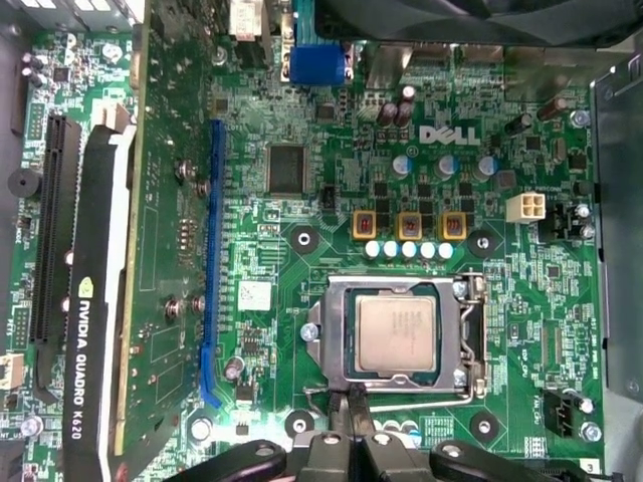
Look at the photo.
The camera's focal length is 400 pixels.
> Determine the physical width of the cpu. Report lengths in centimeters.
3.2
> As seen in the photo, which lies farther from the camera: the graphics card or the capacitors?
capacitors
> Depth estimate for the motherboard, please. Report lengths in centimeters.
16.8
